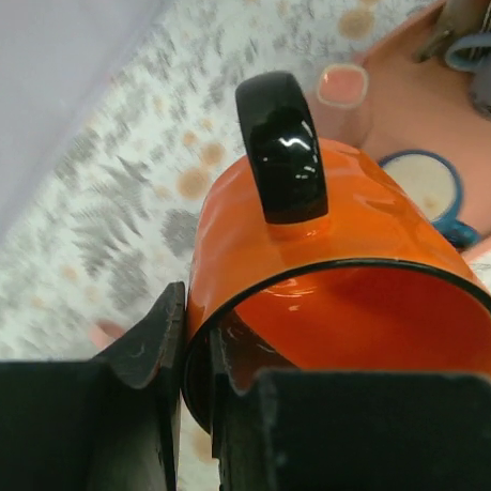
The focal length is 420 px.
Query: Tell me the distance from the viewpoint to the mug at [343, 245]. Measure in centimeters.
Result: 9.6 centimeters.
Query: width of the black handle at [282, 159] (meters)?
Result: 0.015 meters.
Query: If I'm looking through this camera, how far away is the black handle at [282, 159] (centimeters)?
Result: 8.9 centimeters.
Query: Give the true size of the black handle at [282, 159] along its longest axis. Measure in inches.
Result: 1.4 inches.
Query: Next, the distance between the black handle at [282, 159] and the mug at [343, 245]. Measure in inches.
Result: 1.0 inches.
